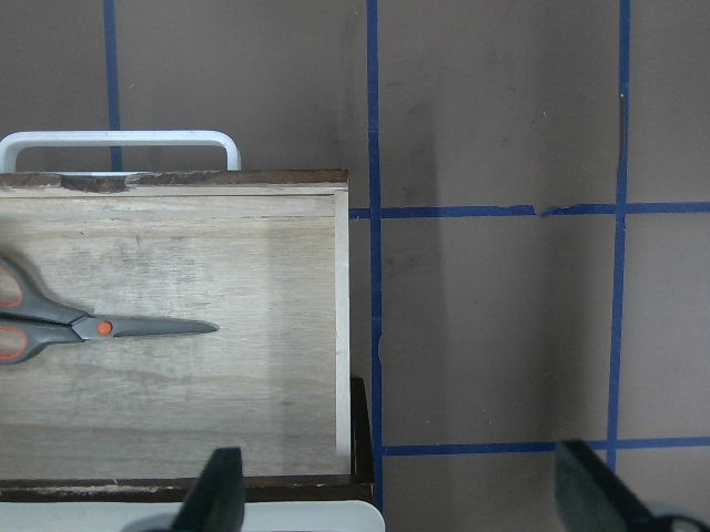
How far should you strafe to line up with the scissors at x=36, y=321? Use a full sentence. Measured left/right from the fingertips, the scissors at x=36, y=321 sit 0.250 m left.
How far does the TCP still need to travel forward to reach the level of the scissors at x=36, y=321? Use a full sentence. The forward offset of the scissors at x=36, y=321 from the gripper's fingertips along the gripper's pointing direction is 0.219 m.
